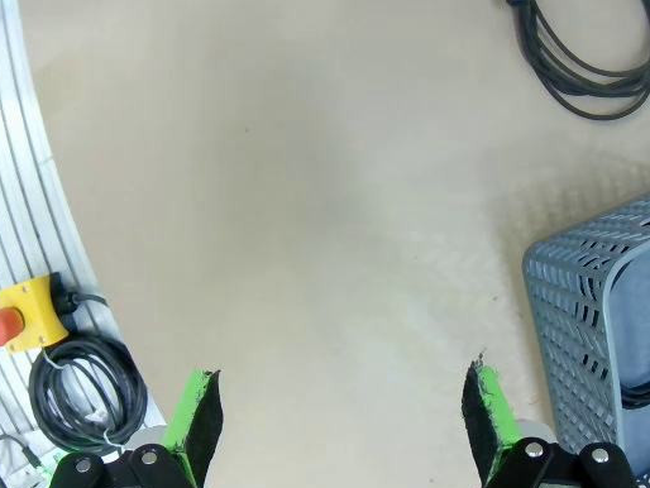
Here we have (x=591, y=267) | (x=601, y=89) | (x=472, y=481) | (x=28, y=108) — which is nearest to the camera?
(x=591, y=267)

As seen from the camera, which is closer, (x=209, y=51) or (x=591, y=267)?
(x=591, y=267)

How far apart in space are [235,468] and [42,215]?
352 millimetres

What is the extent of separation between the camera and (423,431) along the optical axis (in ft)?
1.106

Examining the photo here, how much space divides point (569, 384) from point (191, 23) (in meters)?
0.375

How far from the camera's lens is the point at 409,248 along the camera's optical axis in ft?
1.048

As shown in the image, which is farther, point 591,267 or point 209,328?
point 209,328

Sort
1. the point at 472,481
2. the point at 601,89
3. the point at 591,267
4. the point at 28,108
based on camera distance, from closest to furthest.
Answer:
the point at 591,267 → the point at 601,89 → the point at 472,481 → the point at 28,108

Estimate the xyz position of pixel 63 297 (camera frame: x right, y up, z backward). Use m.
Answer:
(-0.287, -0.058, -0.443)

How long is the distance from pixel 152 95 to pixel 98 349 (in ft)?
0.973

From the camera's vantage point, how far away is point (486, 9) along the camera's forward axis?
299 millimetres

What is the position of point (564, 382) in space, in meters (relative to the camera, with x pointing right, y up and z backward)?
(0.171, -0.099, -0.285)

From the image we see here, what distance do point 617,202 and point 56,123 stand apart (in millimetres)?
452

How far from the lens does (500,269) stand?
0.322 metres

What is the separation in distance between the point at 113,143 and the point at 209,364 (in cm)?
18.0

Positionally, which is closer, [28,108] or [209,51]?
[209,51]

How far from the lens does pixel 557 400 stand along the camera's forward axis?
1.033 ft

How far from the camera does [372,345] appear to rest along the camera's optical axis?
32.8 cm

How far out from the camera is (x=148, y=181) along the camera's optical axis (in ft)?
1.024

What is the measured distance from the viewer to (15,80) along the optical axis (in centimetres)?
43.5

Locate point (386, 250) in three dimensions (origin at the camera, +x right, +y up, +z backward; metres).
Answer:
(0.043, -0.005, -0.319)

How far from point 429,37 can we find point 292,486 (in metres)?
0.368

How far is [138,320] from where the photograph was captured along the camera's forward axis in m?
0.324
